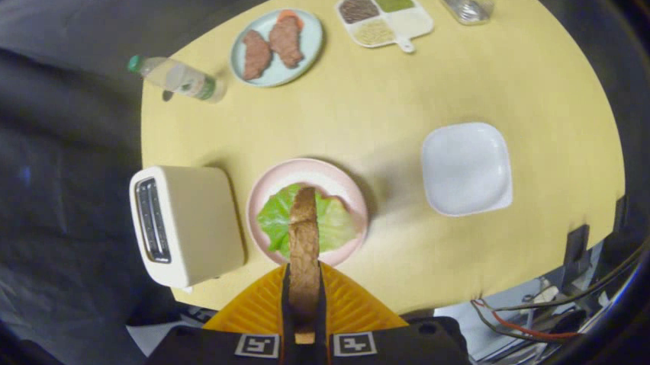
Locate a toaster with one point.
[194, 225]

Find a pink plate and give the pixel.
[300, 171]

